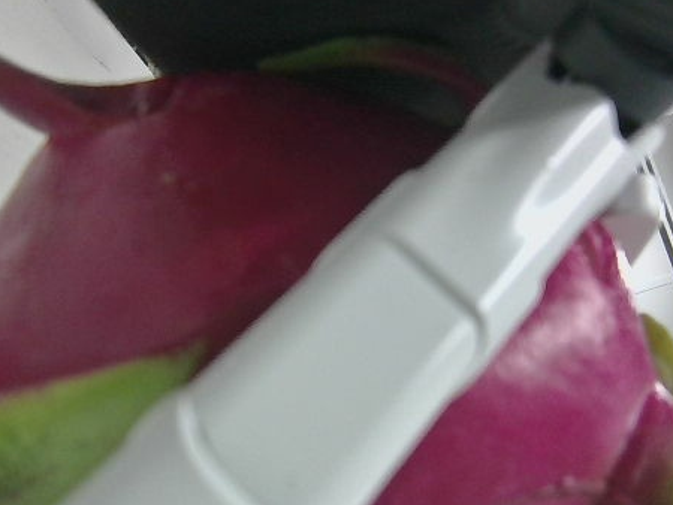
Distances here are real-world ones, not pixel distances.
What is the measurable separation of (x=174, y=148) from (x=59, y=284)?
2.2 cm

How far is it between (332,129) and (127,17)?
3.4 centimetres

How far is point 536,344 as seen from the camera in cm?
8.4

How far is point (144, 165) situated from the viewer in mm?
91

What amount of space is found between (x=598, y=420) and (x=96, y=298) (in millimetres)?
64

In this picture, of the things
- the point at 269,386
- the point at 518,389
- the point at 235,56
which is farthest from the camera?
the point at 235,56

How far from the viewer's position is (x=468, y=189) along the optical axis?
7.1 cm

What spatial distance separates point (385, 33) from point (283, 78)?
16 millimetres

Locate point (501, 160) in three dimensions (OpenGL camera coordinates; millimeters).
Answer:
(18, 10, -74)

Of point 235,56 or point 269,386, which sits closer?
point 269,386

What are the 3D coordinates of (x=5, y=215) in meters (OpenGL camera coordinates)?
(-0.045, 0.005, -0.097)

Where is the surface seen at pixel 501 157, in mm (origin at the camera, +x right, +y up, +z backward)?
(18, 10, -74)

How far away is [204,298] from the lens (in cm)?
8.0

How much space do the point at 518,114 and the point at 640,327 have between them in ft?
0.13

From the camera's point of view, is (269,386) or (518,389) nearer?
(269,386)

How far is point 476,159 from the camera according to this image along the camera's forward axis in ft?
0.24

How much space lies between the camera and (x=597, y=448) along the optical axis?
0.09m

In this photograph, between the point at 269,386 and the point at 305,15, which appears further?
the point at 305,15

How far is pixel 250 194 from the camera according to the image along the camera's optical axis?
87mm

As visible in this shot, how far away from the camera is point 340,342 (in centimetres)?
6.3

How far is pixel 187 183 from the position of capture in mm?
88

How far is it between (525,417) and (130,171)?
0.06 metres

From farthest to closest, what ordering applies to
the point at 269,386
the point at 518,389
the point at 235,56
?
the point at 235,56 > the point at 518,389 > the point at 269,386
